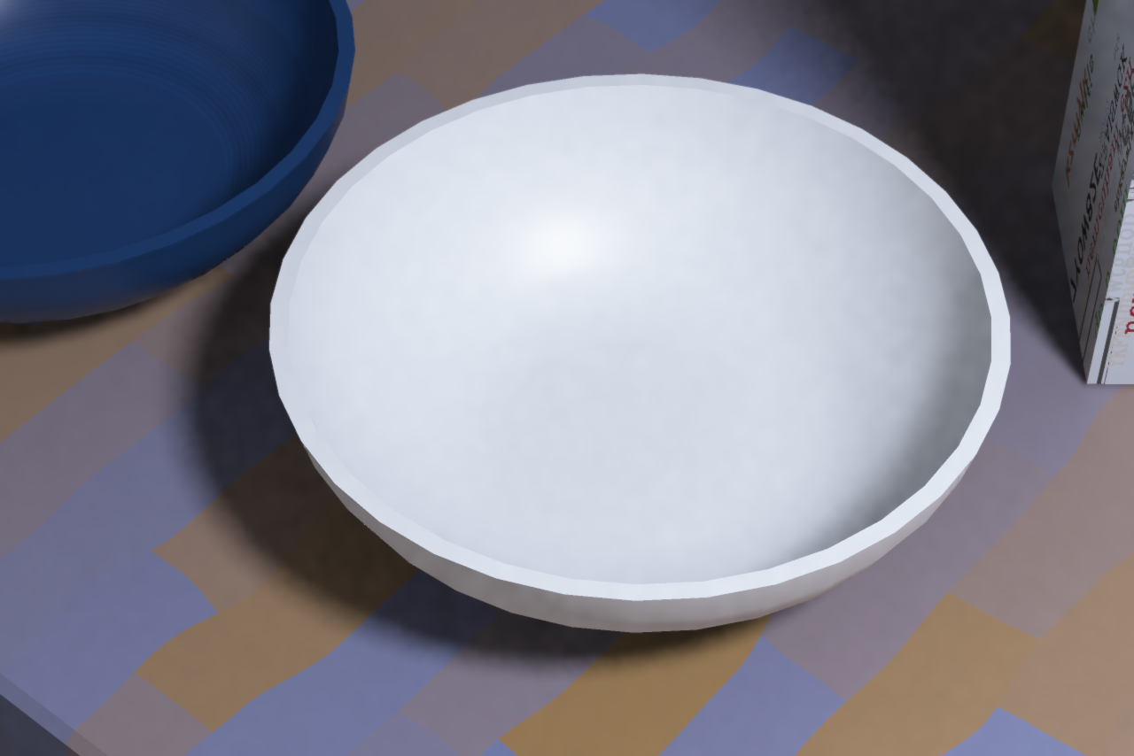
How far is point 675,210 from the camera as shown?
44.5 centimetres

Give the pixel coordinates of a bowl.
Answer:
(640, 349)

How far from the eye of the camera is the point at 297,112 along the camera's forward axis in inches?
18.31

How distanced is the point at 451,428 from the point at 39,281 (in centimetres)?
7.3

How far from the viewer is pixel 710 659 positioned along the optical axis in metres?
0.395

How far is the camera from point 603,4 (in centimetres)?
51.1

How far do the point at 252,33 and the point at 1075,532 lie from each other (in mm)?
185

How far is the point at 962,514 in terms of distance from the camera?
16.36 inches

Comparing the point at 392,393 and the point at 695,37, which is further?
the point at 695,37

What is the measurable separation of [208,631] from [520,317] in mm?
82

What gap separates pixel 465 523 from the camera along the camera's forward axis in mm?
407

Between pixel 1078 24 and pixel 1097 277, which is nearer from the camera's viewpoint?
pixel 1097 277

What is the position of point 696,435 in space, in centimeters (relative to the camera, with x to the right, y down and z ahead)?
(2.2, 1.0, 42.3)

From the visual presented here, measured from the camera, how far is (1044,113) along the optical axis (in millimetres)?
487

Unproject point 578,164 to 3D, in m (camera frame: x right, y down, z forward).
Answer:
(0.002, -0.038, 0.444)

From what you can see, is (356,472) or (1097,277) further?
(1097,277)

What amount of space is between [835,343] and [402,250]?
0.077 m

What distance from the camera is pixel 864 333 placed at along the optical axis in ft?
1.404
